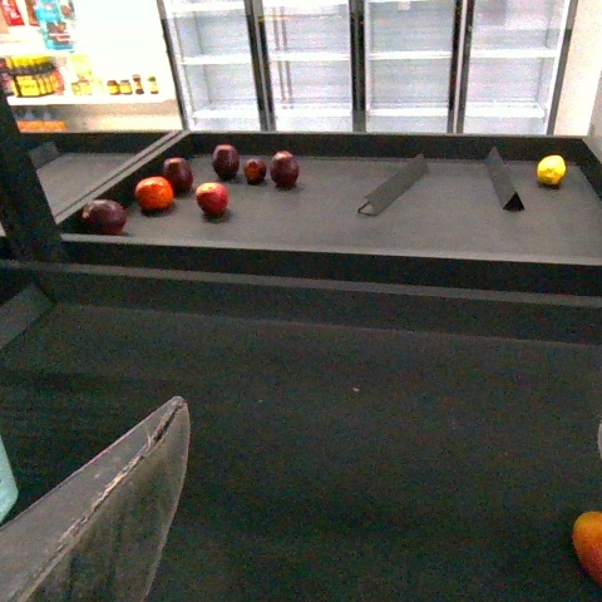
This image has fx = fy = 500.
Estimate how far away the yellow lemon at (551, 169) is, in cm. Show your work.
Real span ~ 8.8 cm
Opposite edges: (551, 154), (551, 187)
Span in pixels = 187 - 154 = 33 px
Distance from the camera = focal length * real span / span in pixels = 500 * 8.8 / 33 = 133.3 cm
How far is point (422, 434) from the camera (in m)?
0.636
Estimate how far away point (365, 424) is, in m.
0.652
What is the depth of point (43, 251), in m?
0.901
